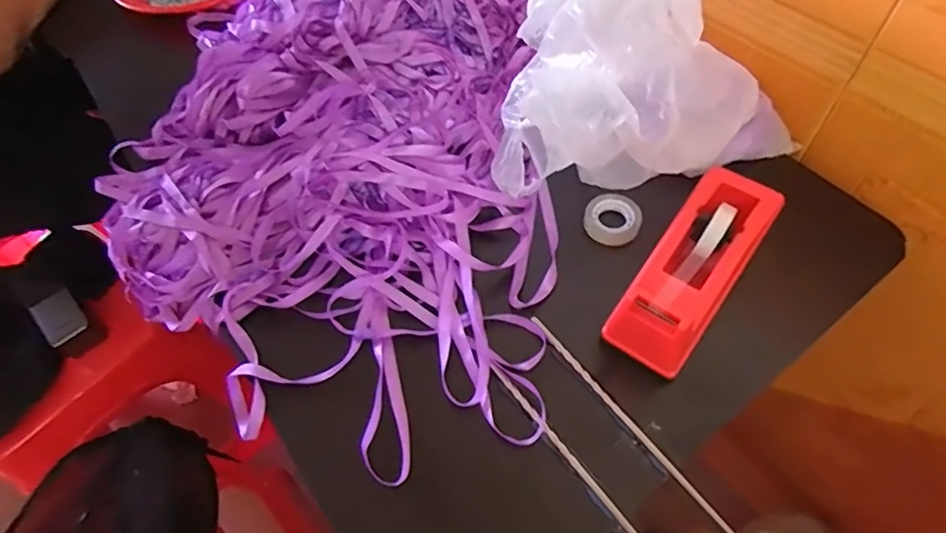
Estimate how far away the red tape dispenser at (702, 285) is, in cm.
41.0
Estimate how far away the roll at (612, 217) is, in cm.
48.0
